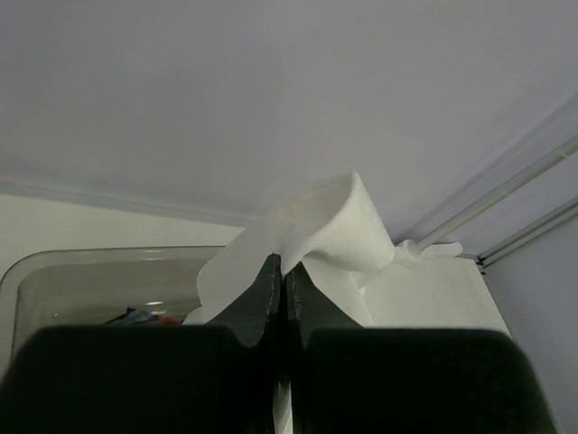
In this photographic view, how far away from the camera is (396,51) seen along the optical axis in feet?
1.370

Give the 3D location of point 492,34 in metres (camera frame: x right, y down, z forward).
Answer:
(0.242, -0.222, 0.417)

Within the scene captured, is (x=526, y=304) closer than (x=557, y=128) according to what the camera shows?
No

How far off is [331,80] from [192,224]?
1.063ft

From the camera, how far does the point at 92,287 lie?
1.453 feet

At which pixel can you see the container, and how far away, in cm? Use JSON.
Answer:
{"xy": [54, 271], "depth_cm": 39.7}

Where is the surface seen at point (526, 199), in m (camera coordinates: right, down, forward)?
(0.512, -0.045, 0.754)

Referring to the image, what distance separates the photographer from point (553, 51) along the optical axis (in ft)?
1.472

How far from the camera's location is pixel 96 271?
0.436m

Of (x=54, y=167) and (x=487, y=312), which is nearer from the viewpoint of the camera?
(x=54, y=167)

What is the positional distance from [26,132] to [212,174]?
9.46 inches

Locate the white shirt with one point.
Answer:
(333,226)

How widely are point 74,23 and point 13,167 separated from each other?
0.822ft

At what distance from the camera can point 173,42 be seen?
1.217 ft

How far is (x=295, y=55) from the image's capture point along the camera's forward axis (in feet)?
1.324

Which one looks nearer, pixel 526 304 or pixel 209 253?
pixel 209 253

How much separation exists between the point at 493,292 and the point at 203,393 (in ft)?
3.549

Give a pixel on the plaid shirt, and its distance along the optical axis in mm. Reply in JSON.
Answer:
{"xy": [135, 316], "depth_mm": 458}

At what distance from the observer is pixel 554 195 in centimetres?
76.1

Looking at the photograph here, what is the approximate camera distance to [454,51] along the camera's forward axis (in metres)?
0.428
